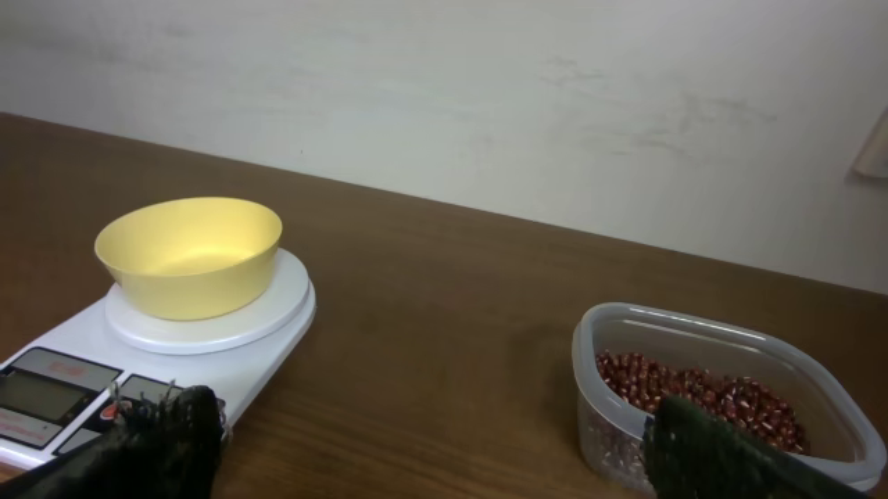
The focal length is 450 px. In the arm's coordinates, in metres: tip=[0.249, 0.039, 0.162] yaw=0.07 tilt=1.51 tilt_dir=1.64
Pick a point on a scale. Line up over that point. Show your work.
Scale: at (113, 345)
Going straight down, the gripper lands: below the image
Error right in the image ~ -0.206 m
Error up in the image ~ 0.164 m
Image right, in the arm's axes = (cos(yaw), sin(yaw)) = (cos(0.07), sin(0.07)) = (0.998, 0.070)
Image up, in the arm's axes = (-sin(yaw), cos(yaw)) = (-0.070, 0.998)
Move = error right * image right + error up * image up = -0.206 * (0.998, 0.070) + 0.164 * (-0.070, 0.998) = (-0.217, 0.149) m
New position = tip + move = (0.249, 0.039) + (-0.217, 0.149) = (0.032, 0.188) m
Length of the move = sqrt((-0.217)**2 + 0.149**2) = 0.263 m
Lined up before the move (within 0.02 m)? 0.263 >= 0.02, so no
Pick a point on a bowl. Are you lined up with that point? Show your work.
Bowl: at (186, 250)
Going straight down, the gripper lands: below the image
Error right in the image ~ -0.199 m
Error up in the image ~ 0.255 m
Image right, in the arm's axes = (cos(yaw), sin(yaw)) = (cos(0.07), sin(0.07)) = (0.998, 0.070)
Image up, in the arm's axes = (-sin(yaw), cos(yaw)) = (-0.070, 0.998)
Move = error right * image right + error up * image up = -0.199 * (0.998, 0.070) + 0.255 * (-0.070, 0.998) = (-0.216, 0.241) m
New position = tip + move = (0.249, 0.039) + (-0.216, 0.241) = (0.033, 0.280) m
Length of the move = sqrt((-0.216)**2 + 0.241**2) = 0.324 m
Lined up (within 0.02 m)? 0.324 >= 0.02, so no
